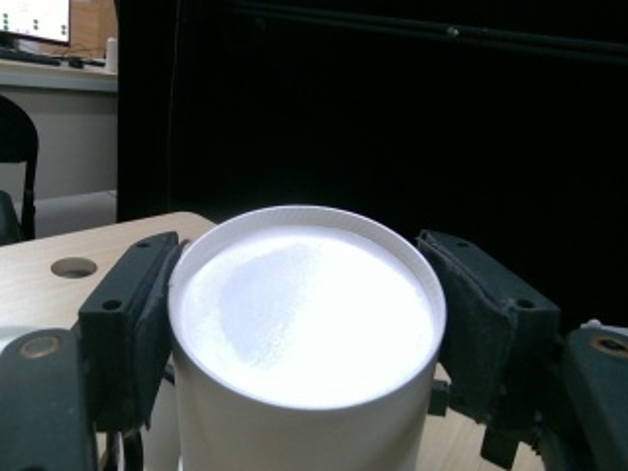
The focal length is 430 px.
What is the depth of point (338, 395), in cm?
7.3
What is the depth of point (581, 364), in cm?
6.0
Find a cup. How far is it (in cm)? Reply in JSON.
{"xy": [307, 299], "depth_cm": 9.0}
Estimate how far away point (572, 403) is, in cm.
6.2
